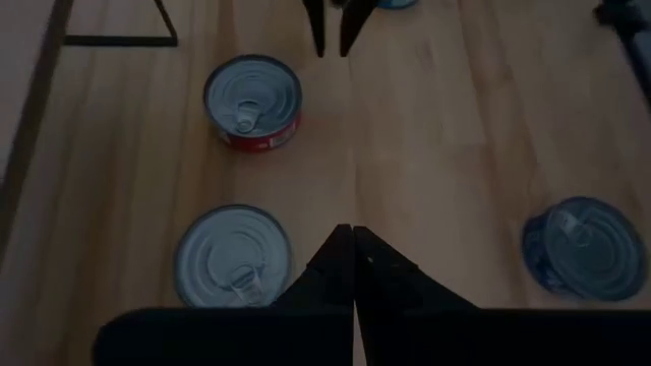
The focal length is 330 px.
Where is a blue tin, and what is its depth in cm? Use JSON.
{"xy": [584, 249], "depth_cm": 26.4}
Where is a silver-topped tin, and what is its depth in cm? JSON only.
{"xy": [234, 253], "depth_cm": 24.1}
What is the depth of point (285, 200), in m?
0.290
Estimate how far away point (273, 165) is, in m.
0.301
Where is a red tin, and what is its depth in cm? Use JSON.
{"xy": [252, 102], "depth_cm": 28.7}
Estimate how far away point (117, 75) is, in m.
0.319
